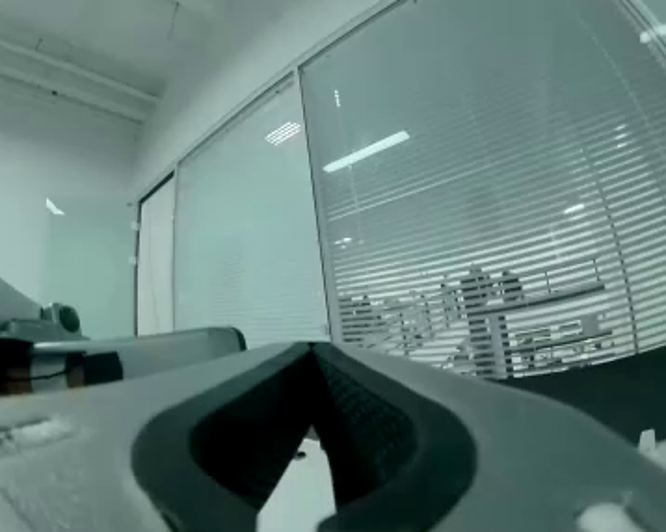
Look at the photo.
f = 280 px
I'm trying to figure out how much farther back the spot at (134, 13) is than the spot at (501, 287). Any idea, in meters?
approx. 0.61 m
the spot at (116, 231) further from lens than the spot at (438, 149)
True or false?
true
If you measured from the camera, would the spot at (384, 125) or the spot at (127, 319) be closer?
the spot at (384, 125)
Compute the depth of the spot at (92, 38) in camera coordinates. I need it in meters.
approx. 1.33 m
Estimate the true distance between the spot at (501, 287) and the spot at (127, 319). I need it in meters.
approx. 2.60 m
